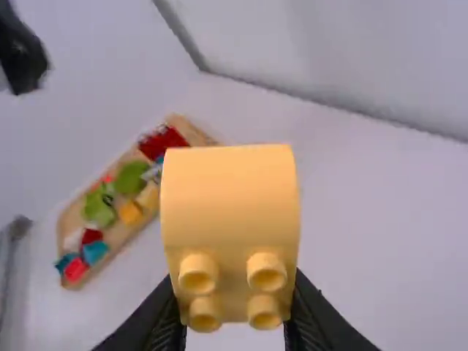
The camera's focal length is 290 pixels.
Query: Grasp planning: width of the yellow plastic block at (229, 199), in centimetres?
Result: Approximately 3.0 cm.
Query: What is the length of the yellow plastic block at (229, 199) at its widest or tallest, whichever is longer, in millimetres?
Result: I make the yellow plastic block at (229, 199) about 47 mm.
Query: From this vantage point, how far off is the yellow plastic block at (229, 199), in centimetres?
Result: Roughly 6.5 cm.
